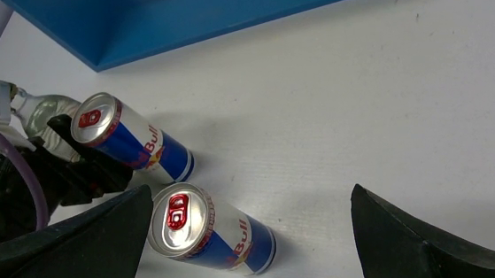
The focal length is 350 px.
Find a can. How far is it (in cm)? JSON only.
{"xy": [197, 229], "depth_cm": 22.7}
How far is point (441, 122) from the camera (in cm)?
32.6
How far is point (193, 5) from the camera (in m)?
0.523
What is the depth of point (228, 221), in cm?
25.3
